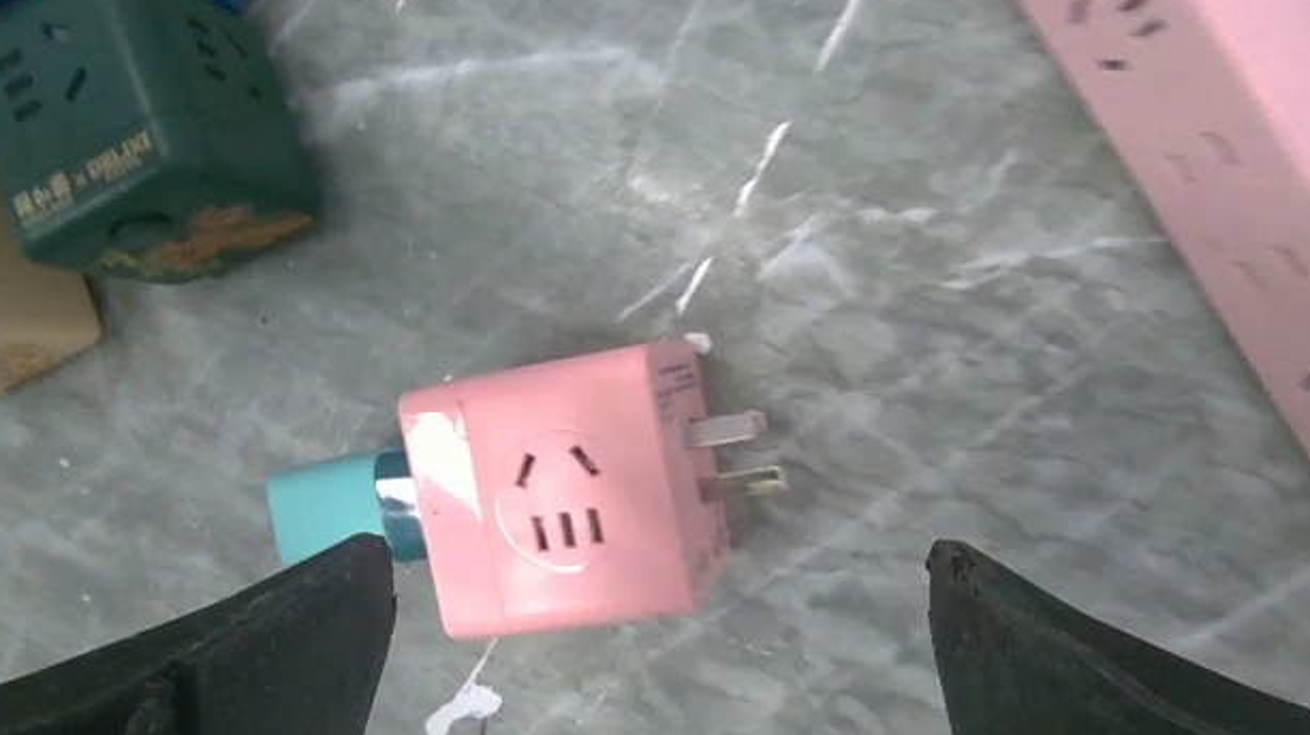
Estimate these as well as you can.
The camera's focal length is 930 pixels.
Q: If a cloth were dragged sideways across the view toward the right, which would be the final one it met, the pink cube-shaped socket block located at <571, 483> or the teal plug?
a) the teal plug
b) the pink cube-shaped socket block
A: b) the pink cube-shaped socket block
Q: Which direction should the pink cube-shaped socket block located at <571, 483> be nudged, right or left, to bring it sideways toward the teal plug in the picture?
a) right
b) left
A: b) left
